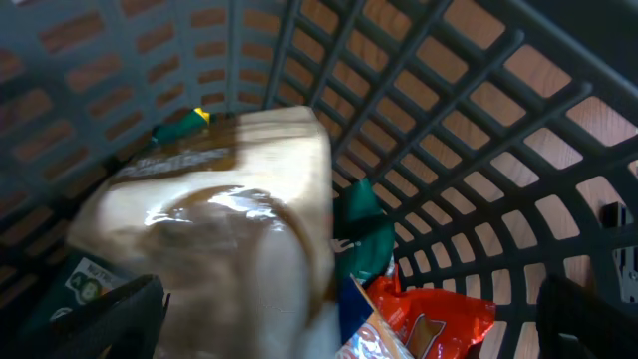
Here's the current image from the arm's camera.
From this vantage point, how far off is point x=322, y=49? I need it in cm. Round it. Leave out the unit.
21
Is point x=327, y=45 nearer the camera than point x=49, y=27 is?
no
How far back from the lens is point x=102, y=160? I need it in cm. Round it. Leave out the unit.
20
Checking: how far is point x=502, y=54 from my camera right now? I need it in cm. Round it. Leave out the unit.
14
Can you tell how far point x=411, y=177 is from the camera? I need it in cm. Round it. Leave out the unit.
22
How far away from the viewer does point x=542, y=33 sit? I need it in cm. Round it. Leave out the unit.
13
